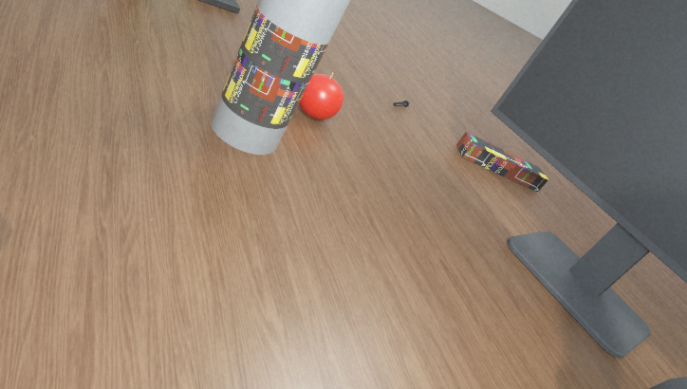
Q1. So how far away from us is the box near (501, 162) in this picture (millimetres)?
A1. I'd estimate 945mm.

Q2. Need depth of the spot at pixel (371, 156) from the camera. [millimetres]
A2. The camera is 742mm from the spot at pixel (371, 156).

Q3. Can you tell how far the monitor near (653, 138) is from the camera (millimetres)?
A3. It's 645mm away.

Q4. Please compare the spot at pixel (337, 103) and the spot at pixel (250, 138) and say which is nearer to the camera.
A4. The spot at pixel (250, 138).

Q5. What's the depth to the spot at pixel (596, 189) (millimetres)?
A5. I'd say 701mm.

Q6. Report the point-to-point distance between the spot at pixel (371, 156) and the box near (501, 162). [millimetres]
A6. About 341mm apart.

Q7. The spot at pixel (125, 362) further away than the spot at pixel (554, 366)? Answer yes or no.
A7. no

